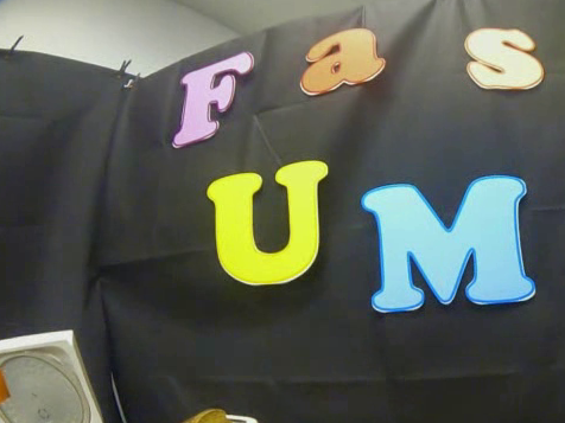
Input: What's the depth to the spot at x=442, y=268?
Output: 68.5 centimeters.
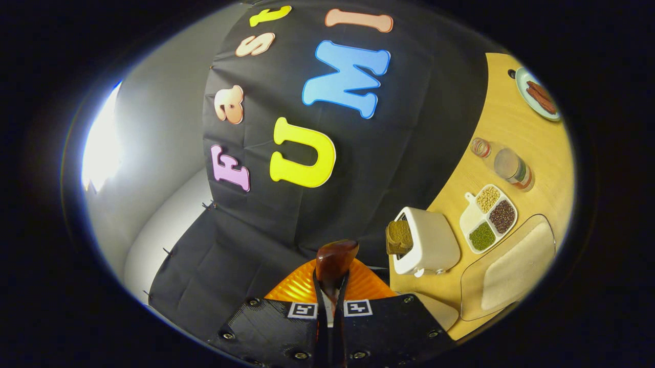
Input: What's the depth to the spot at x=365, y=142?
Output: 60.0 centimeters.
